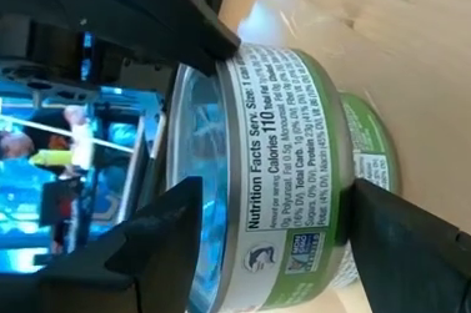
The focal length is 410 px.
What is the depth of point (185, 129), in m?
0.149
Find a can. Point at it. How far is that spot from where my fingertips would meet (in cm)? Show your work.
Where the fingertips would meet: pixel (278, 191), depth ≈ 11.0 cm
Can: pixel (257, 130), depth ≈ 9.5 cm
Forward = object depth - fingertip depth = 9.5 - 11.0 = -1.5 cm
Right of the fingertips ≈ -0.6 cm
Down from the fingertips ≈ -1.7 cm
Straight-line distance = √(forward² + right² + down²) = √((-1.5)² + (-0.6)² + (-1.7)²) = 2.3 cm
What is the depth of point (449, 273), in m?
0.063
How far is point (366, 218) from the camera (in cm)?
9.1
